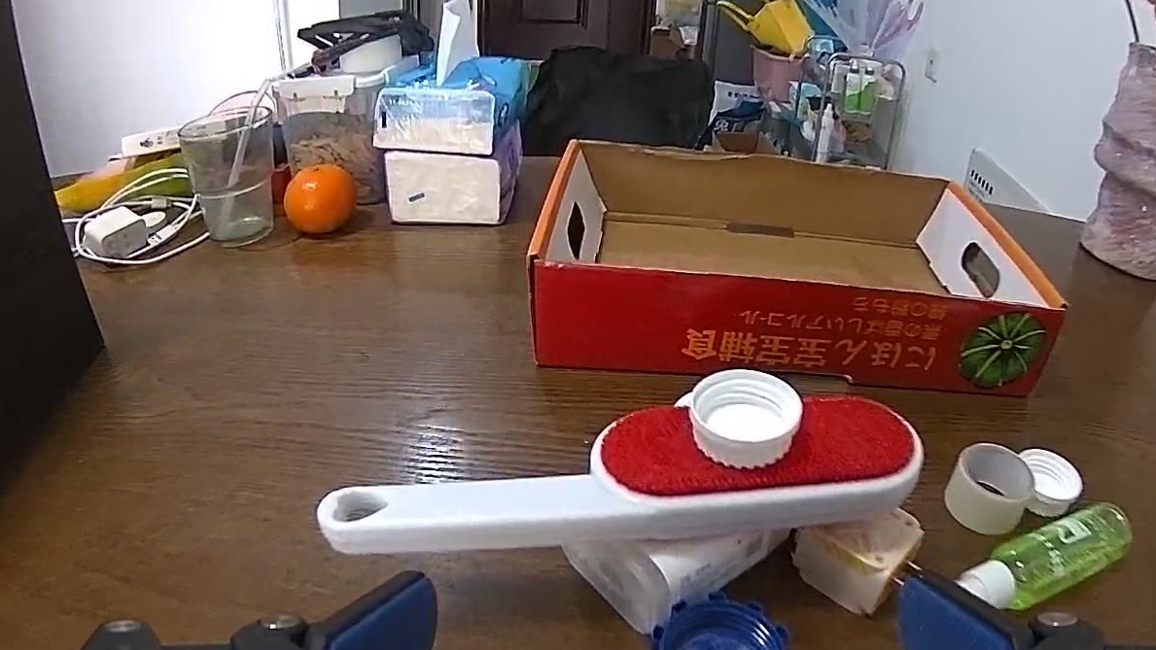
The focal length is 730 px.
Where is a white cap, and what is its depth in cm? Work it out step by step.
Position in the image: (748, 422)
Endpoints: (694, 438), (799, 396)
Span in pixels = sqrt((799 - 694)^2 + (438 - 396)^2) = 113 px
Real span: about 4.3 cm
Depth = focal length * real span / span in pixels = 730 * 4.3 / 113 = 27.8 cm
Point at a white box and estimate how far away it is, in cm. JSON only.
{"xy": [675, 572], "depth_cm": 26.7}
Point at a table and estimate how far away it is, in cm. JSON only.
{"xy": [237, 373], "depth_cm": 40.0}
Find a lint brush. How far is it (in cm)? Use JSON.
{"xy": [616, 495], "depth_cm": 26.0}
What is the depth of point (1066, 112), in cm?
119.4
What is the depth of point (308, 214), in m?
0.535
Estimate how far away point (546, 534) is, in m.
0.256
